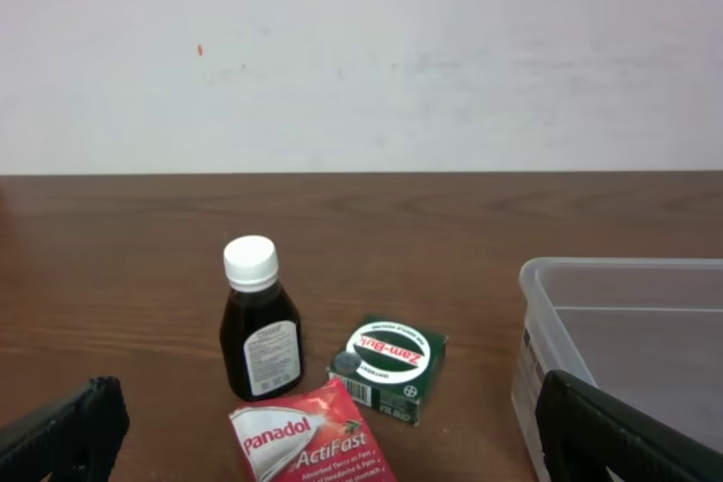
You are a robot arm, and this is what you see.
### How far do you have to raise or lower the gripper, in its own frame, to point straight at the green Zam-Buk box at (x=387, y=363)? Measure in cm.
down: 12.2 centimeters

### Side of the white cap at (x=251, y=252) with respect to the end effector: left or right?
left

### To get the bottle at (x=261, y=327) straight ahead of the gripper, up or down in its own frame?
down

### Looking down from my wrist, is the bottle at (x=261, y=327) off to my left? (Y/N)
Y

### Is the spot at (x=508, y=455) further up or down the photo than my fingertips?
down

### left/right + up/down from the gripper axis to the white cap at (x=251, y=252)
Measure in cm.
left: 4.0 centimeters, down: 4.2 centimeters

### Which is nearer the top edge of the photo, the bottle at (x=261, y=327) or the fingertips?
the bottle at (x=261, y=327)

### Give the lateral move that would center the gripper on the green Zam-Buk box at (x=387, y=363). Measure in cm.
right: 4.3 centimeters

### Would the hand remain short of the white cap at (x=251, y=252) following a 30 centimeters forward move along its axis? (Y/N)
N

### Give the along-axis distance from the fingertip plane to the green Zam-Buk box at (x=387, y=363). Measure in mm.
148 millimeters

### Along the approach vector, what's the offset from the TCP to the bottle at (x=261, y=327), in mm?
138 millimeters

